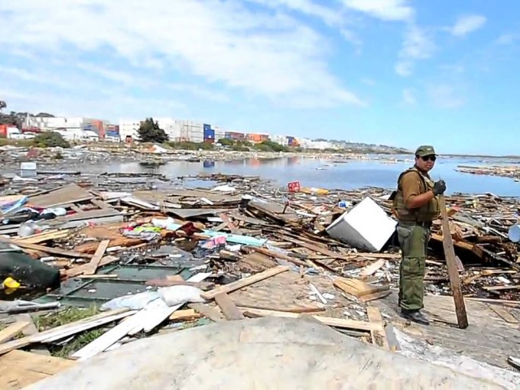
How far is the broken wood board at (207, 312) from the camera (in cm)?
434.4
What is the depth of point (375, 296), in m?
5.199
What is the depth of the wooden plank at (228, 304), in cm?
443.4
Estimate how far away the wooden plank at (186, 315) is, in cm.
425.0
